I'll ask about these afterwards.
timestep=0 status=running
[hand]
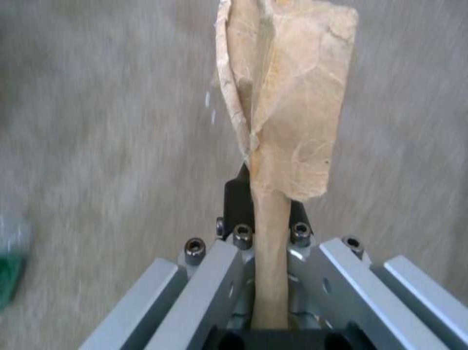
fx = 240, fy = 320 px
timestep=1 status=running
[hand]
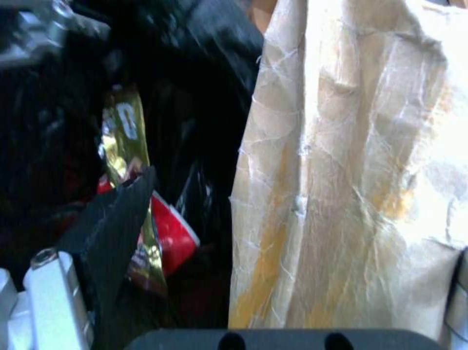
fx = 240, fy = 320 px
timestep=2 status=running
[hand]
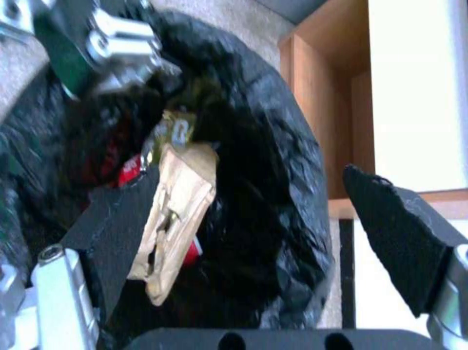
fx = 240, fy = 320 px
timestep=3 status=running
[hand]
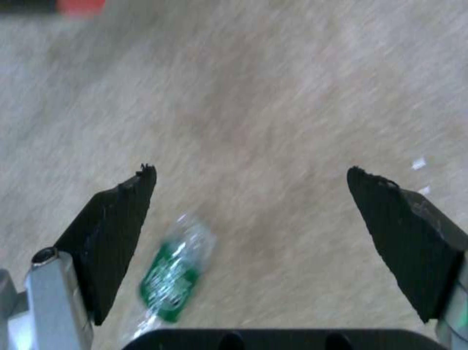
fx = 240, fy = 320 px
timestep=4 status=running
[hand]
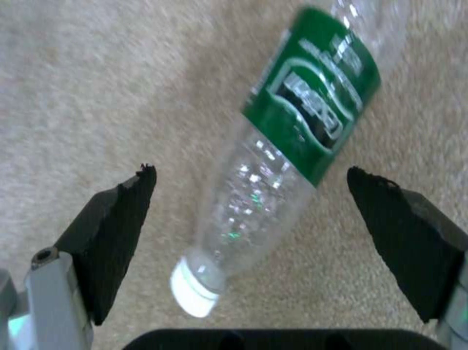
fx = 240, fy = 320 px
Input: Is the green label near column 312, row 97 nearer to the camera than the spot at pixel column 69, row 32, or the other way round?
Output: The closer one is the green label near column 312, row 97.
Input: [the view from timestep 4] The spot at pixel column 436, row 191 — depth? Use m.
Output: Around 0.16 meters.
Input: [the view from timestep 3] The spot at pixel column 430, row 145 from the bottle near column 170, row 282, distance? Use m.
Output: Approximately 0.38 meters.
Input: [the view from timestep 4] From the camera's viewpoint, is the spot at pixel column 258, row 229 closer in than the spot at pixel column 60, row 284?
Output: No
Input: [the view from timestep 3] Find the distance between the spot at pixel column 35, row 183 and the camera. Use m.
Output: 0.34 meters, roughly.
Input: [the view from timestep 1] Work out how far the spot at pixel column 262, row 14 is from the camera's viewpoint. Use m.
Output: Estimated at 0.67 meters.
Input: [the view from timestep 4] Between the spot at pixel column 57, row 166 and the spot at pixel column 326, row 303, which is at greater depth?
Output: The farther one is the spot at pixel column 57, row 166.
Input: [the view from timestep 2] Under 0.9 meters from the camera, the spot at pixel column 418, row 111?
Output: Yes
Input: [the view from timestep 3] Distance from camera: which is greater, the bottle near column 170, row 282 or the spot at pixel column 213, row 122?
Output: It's the spot at pixel column 213, row 122.
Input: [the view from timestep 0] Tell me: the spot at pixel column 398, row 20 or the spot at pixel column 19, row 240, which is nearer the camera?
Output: The spot at pixel column 19, row 240, I think.
